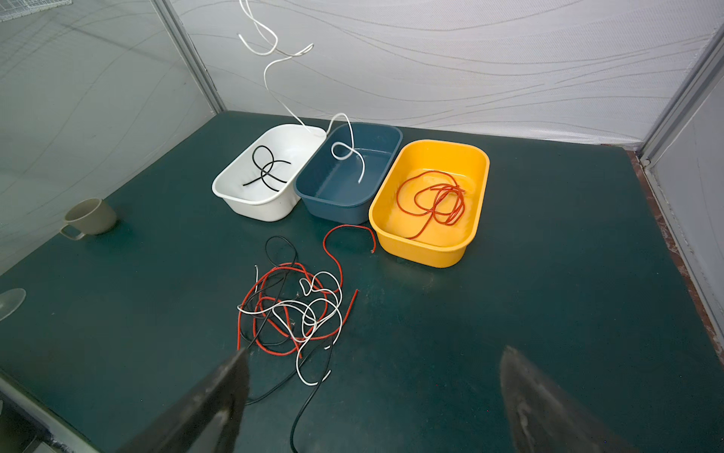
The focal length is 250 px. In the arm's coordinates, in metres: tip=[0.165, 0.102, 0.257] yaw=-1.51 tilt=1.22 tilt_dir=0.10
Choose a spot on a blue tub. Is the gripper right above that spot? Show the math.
Blue tub: at (348, 205)
Spot straight below the gripper: (397, 434)
Gap right in the image ≈ -0.057 m
Gap up in the image ≈ 0.273 m
Image right, in the arm's axes = (cos(yaw), sin(yaw)) = (cos(-1.51), sin(-1.51)) = (0.061, -0.998)
Image up, in the arm's axes = (-sin(yaw), cos(yaw)) = (0.998, 0.061)
Move = gap right × image right + gap up × image up = -0.057 × (0.061, -0.998) + 0.273 × (0.998, 0.061) = (0.269, 0.074) m
Target = tip + move = (0.165, 0.102) + (0.269, 0.074) = (0.434, 0.176) m
Length of the move = √(0.269² + 0.074²) = 0.279 m
Lined up (within 0.02 m)? 0.279 ≥ 0.02, so no
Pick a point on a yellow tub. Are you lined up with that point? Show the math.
Yellow tub: at (443, 257)
Spot straight below the gripper: (397, 434)
Gap right in the image ≈ 0.080 m
Gap up in the image ≈ 0.177 m
Image right, in the arm's axes = (cos(yaw), sin(yaw)) = (cos(-1.51), sin(-1.51)) = (0.061, -0.998)
Image up, in the arm's axes = (-sin(yaw), cos(yaw)) = (0.998, 0.061)
Move = gap right × image right + gap up × image up = 0.080 × (0.061, -0.998) + 0.177 × (0.998, 0.061) = (0.182, -0.069) m
Target = tip + move = (0.165, 0.102) + (0.182, -0.069) = (0.347, 0.033) m
Length of the move = √(0.182² + (-0.069)²) = 0.195 m
Lined up (within 0.02 m)? 0.195 ≥ 0.02, so no
